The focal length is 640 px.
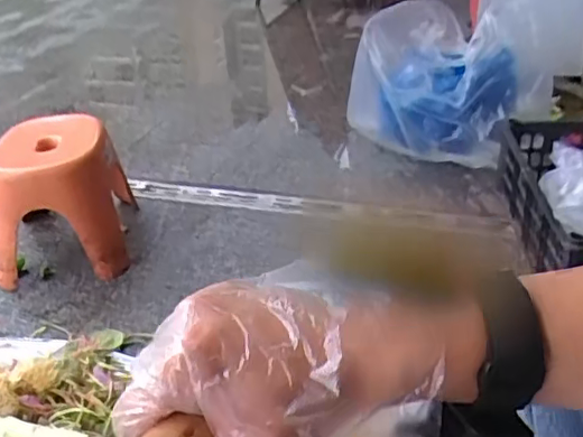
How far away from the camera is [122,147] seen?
1816 millimetres

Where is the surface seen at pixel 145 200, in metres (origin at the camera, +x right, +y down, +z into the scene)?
(-0.343, -0.043, 1.487)

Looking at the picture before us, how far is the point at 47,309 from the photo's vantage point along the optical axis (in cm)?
114.6

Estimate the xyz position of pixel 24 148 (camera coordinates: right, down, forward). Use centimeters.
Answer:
(-52.1, -13.6, 122.9)

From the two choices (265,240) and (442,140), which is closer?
(265,240)

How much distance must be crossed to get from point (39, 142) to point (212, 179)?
45.6 centimetres

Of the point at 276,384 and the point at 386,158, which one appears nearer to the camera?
the point at 276,384

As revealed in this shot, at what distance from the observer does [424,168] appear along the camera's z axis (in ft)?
5.037

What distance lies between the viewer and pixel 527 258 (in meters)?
1.145

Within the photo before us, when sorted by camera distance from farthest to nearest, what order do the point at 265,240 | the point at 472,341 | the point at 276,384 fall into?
the point at 265,240 → the point at 472,341 → the point at 276,384

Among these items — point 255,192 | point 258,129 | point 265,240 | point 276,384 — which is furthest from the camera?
point 258,129

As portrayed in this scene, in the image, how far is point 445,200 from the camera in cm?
148.1

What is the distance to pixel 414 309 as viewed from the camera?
3.846 feet

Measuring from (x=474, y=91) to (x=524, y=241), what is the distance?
0.384 metres

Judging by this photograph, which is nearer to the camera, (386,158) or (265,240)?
(265,240)

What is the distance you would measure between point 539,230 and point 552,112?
71.7 centimetres

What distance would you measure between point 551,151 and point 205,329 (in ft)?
4.117

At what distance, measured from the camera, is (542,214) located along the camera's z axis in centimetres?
110.2

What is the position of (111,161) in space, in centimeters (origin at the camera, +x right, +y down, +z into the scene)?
(-36.5, -11.5, 128.5)

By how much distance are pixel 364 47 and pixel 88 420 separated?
45.41 inches

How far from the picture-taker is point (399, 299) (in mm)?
1200

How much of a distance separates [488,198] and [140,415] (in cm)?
126.2

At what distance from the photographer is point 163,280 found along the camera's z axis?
119.5 cm
